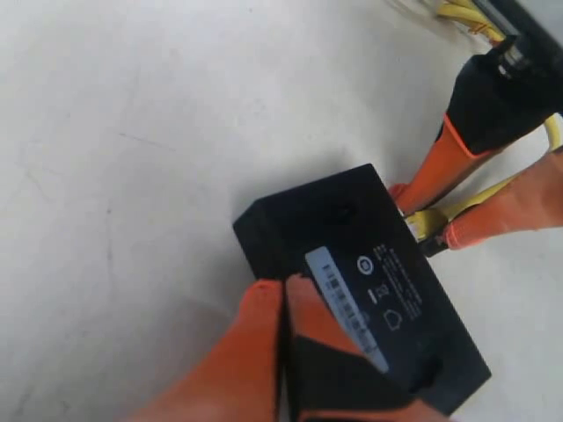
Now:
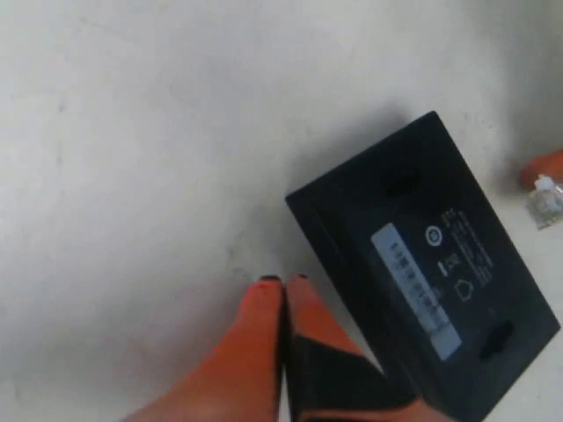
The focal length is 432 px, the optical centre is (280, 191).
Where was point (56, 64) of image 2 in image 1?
[104, 171]
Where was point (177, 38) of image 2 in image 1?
[203, 143]
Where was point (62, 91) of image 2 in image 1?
[111, 194]
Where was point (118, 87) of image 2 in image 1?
[158, 187]
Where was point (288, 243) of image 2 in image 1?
hidden
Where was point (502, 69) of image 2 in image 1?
hidden
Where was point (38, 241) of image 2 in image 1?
[95, 334]
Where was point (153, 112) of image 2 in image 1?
[189, 208]
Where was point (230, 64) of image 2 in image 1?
[248, 162]
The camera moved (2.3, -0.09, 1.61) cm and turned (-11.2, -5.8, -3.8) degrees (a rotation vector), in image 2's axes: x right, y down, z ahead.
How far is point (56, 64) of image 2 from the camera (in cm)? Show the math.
Same point in image 1: (104, 171)
Lens distortion: small
Without the rotation = (104, 171) rotated by (11.2, 5.8, 3.8) degrees = (153, 76)
Shift in x = 153 − 56 = 97 px
Pixels from centre = 153 − 280 = -127 px
Depth = (focal length × move right − pixels from centre × move ahead) / shift = (432 × 2.3 − (-127) × 1.61) / 97 = (993.6 − (-204.47)) / 97 = 1198.07 / 97 = 12.4 cm
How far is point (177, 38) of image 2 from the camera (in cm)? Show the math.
Same point in image 1: (203, 143)
Lens distortion: small
Without the rotation = (203, 143) rotated by (11.2, 5.8, 3.8) degrees = (252, 52)
Shift in x = 252 − 177 = 75 px
Pixels from centre = 252 − 280 = -28 px
Depth = (focal length × move right − pixels from centre × move ahead) / shift = (432 × 2.3 − (-28) × 1.61) / 75 = (993.6 − (-45.08)) / 75 = 1038.68 / 75 = 13.8 cm
